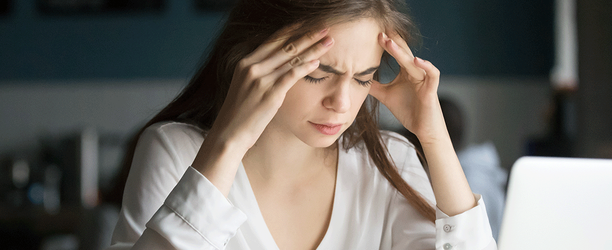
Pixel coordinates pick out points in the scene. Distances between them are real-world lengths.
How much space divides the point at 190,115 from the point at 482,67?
326cm

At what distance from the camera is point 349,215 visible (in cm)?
113

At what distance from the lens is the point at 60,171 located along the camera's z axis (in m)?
3.78

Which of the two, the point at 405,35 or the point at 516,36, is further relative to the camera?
the point at 516,36

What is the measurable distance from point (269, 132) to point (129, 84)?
3.09 meters

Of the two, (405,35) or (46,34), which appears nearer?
(405,35)

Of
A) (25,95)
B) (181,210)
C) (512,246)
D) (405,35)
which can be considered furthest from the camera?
(25,95)

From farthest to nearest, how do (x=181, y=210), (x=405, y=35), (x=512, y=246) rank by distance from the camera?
(x=405, y=35), (x=181, y=210), (x=512, y=246)

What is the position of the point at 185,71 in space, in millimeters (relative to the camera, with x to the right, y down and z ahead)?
(-837, -371, 4005)

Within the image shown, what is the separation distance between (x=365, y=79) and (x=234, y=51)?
24 centimetres

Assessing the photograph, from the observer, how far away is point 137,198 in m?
0.97

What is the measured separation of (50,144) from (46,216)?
82 centimetres

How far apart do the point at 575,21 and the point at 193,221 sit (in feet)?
9.64

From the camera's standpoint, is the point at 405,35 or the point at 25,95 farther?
the point at 25,95

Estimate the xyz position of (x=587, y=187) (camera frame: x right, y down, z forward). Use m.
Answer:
(0.28, 0.06, 0.59)

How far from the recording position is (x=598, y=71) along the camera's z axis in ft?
9.83

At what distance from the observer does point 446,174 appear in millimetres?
971

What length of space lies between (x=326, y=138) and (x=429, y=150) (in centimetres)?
18

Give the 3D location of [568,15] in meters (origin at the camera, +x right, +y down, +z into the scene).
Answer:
(1.74, -0.73, 3.91)

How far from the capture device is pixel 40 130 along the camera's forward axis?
12.9ft

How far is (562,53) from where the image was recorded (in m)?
3.96

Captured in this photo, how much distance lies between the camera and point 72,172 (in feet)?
12.3

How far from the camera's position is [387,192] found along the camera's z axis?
3.77 feet
